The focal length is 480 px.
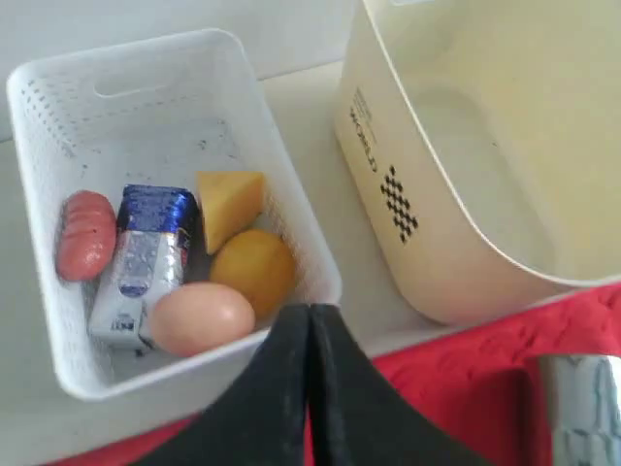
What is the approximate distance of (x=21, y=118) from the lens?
288 millimetres

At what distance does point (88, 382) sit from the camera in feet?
0.80

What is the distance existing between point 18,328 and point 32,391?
42 millimetres

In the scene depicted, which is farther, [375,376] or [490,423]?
[490,423]

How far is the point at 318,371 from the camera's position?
0.09 metres

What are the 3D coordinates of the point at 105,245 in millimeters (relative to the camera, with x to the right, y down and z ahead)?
(-121, 20, 287)

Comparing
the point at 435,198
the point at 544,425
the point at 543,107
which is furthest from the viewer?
the point at 543,107

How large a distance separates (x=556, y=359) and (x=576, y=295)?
0.09 meters

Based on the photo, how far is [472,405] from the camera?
326 millimetres

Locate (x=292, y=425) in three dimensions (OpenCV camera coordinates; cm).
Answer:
(-0.2, 3.0, 6.8)

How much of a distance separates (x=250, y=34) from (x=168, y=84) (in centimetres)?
7.7

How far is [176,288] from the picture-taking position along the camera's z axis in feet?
0.88

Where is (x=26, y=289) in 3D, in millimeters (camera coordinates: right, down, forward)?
(-190, 53, 325)

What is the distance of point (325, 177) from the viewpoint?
394 mm

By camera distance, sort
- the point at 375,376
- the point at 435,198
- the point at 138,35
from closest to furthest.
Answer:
the point at 375,376, the point at 435,198, the point at 138,35

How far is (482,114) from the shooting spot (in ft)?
1.44

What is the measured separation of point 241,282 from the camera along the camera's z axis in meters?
0.29

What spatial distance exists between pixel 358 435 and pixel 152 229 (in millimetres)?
261

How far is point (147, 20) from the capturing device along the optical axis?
325mm

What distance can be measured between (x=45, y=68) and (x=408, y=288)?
0.909ft

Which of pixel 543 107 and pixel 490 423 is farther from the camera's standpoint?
pixel 543 107

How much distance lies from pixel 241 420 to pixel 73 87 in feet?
1.03

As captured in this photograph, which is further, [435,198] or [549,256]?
[549,256]
